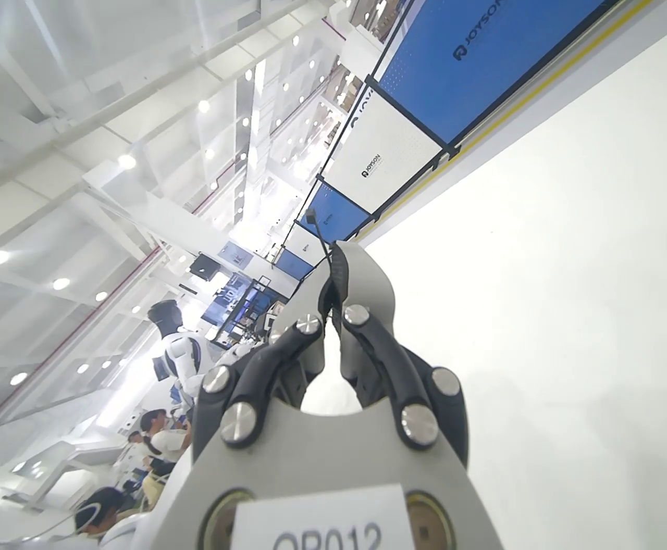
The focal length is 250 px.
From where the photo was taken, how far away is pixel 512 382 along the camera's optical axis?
0.22 m

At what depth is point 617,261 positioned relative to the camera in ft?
0.67

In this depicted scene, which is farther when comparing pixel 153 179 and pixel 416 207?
pixel 153 179

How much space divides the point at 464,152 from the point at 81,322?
7774 millimetres

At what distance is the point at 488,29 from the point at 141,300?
24.566ft

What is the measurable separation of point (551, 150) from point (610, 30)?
1.88 m

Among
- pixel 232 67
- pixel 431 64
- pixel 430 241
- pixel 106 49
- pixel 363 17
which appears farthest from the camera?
pixel 363 17

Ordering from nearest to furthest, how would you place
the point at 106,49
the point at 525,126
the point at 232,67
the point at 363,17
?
the point at 525,126, the point at 106,49, the point at 232,67, the point at 363,17

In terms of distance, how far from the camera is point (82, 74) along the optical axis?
335.9 centimetres

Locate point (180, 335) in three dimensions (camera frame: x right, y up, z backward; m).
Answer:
(-1.019, -0.472, -1.508)

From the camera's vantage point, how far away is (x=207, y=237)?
15.613ft

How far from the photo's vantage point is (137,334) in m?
5.78

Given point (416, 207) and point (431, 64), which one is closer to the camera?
point (431, 64)

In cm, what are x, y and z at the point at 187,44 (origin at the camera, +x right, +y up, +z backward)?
(-281.3, 404.6, -431.3)

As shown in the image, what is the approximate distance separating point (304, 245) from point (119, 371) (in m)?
5.71

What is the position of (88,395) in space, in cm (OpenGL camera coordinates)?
(-584.9, -311.5, -536.1)

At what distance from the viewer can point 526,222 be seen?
1.028 feet

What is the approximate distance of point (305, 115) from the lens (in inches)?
264.04

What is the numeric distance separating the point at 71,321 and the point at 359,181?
6.71 m

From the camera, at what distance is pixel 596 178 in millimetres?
262

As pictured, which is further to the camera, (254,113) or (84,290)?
(254,113)

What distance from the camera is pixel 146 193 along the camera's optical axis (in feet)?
14.28

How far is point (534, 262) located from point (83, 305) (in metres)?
7.57
